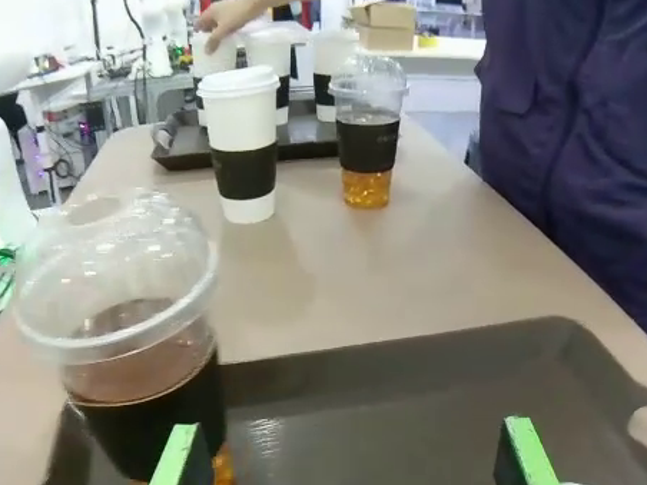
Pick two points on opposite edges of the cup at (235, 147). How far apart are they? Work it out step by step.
Actual size ≈ 7.2 cm
Endpoints: (211, 152), (276, 140)
Apparent size = √((276 - 211)² + (152 - 140)²) = 66 px
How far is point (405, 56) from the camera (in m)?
1.83
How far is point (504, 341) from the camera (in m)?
0.38
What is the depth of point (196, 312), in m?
0.19
